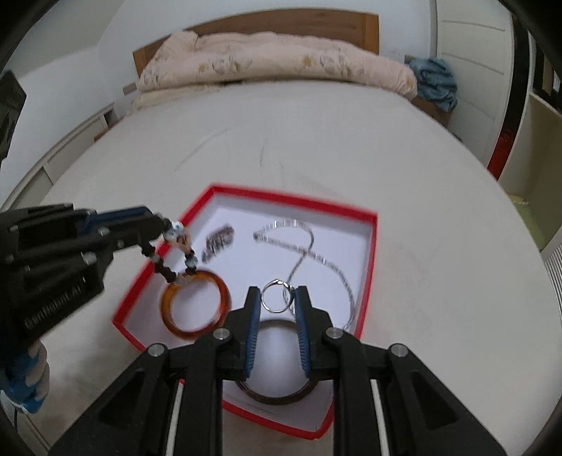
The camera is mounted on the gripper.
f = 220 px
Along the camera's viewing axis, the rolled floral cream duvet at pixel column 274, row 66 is 82.2 cm out.
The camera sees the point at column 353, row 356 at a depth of 6.4 cm.
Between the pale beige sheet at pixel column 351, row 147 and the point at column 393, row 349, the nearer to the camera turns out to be the point at column 393, row 349.
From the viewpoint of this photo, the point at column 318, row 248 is 22.5 cm away.
